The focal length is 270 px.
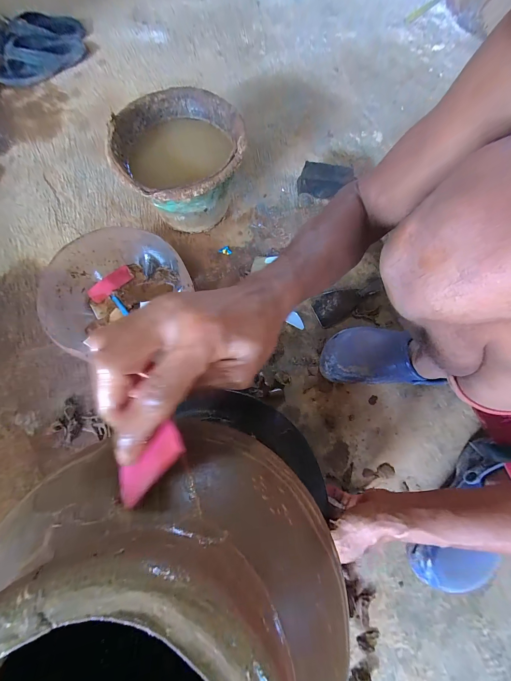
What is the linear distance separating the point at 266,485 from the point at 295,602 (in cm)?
5.9

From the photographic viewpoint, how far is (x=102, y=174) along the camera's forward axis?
0.677 metres

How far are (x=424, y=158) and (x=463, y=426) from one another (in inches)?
19.62

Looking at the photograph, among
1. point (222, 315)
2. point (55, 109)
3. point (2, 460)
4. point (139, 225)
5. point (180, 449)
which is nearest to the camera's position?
point (180, 449)

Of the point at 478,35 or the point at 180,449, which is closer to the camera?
the point at 180,449

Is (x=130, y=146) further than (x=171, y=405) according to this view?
Yes

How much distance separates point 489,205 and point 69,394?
638 mm

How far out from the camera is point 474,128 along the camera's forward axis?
19.7 cm

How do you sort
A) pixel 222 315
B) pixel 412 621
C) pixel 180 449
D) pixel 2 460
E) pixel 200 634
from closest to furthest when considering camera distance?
1. pixel 200 634
2. pixel 180 449
3. pixel 222 315
4. pixel 412 621
5. pixel 2 460

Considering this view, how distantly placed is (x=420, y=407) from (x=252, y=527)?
0.488 m

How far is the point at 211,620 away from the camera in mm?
102

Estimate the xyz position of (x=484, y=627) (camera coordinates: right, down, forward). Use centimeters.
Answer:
(35.7, 44.6, 42.1)

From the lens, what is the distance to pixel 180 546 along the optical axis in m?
0.125

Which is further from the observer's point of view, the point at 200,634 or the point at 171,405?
the point at 171,405

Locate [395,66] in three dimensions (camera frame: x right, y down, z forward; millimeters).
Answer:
(398, -780, 771)

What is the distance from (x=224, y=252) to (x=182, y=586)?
582 mm

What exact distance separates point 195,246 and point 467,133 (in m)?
0.500

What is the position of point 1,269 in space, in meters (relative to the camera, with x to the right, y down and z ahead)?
(-0.570, -0.159, 0.607)

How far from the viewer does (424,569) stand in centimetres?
40.6

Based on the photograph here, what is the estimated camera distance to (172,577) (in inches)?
4.33

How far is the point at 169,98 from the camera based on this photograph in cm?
53.5

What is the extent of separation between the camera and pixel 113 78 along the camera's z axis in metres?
0.809

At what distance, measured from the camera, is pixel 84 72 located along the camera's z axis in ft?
2.621
